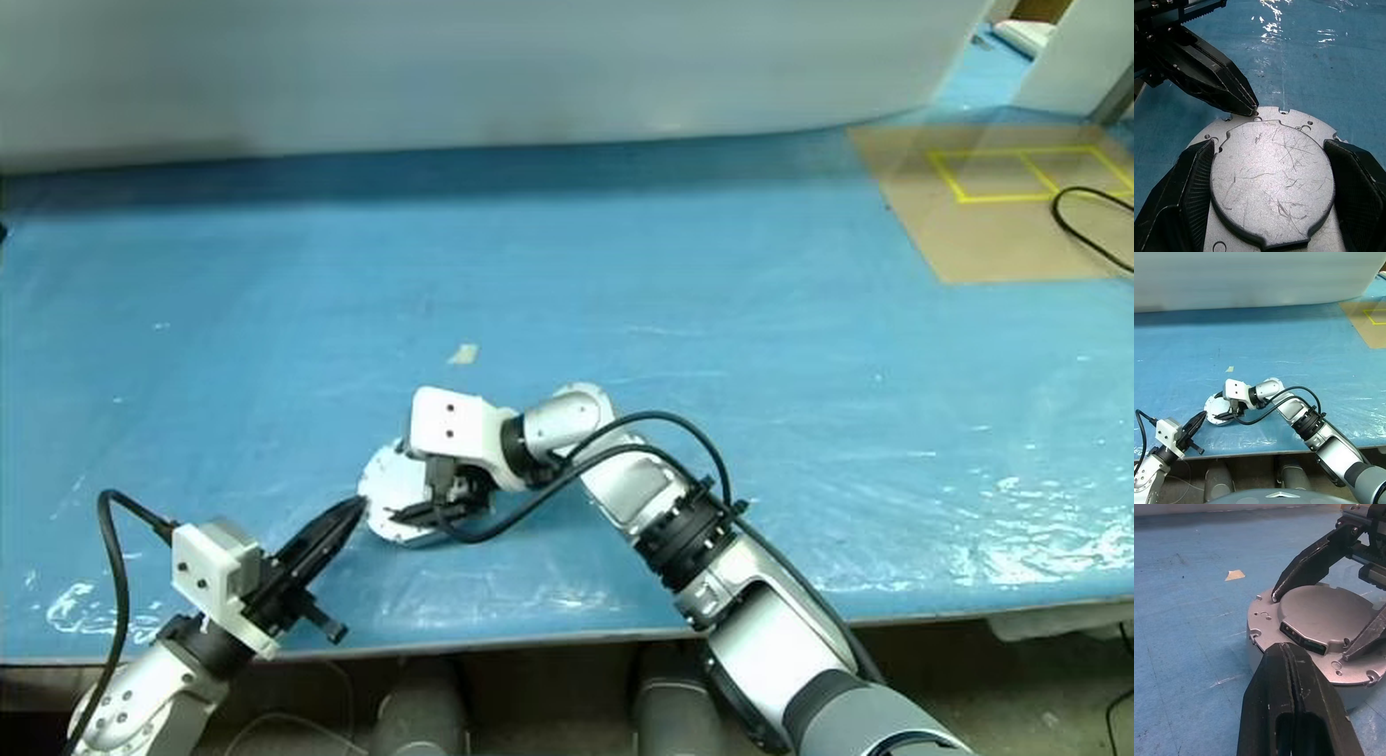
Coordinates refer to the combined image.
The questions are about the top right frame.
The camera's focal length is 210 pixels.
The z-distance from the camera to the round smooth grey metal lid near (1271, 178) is 8.3 centimetres.
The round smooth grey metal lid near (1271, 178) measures 4.9 centimetres across.
